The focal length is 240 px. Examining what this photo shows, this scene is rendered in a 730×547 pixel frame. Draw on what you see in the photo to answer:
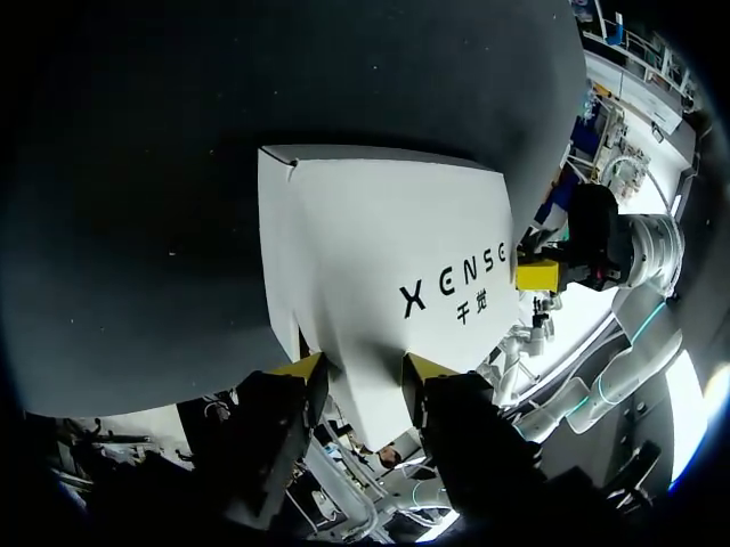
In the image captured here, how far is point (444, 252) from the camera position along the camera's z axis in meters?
0.138

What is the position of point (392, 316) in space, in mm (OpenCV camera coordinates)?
(13, 24, 116)

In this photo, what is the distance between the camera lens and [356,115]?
0.119 m

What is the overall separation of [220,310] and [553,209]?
4841mm

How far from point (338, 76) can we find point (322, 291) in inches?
4.31

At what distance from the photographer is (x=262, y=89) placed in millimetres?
81

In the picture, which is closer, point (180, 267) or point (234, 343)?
point (180, 267)

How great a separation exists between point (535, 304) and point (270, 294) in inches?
62.44

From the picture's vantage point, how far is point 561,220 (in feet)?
10.462

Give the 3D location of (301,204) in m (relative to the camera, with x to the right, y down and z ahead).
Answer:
(-0.025, -0.024, 0.087)

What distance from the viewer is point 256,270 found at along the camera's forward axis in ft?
0.483

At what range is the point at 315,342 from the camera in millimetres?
114

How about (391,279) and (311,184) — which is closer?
(311,184)

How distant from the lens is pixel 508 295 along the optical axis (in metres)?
0.216

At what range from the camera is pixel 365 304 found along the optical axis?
107mm

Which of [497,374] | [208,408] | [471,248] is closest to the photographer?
[471,248]

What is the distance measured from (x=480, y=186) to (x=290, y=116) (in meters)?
0.143
